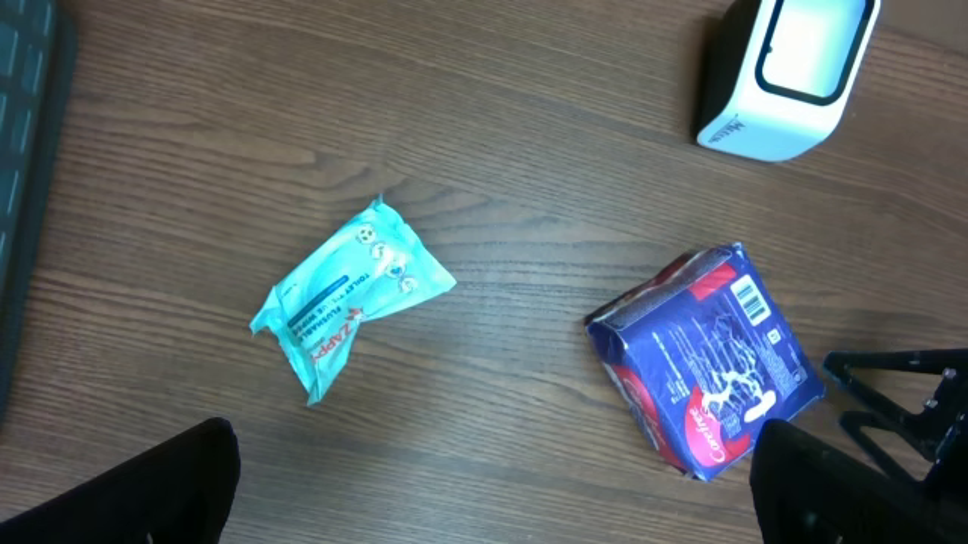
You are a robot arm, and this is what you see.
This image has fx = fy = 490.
Q: Would the teal packet remain out ahead of the end effector after it moves 50 centimeters forward? (Y/N)
A: N.
Q: do i go right to grab the teal packet? (Y/N)
A: N.
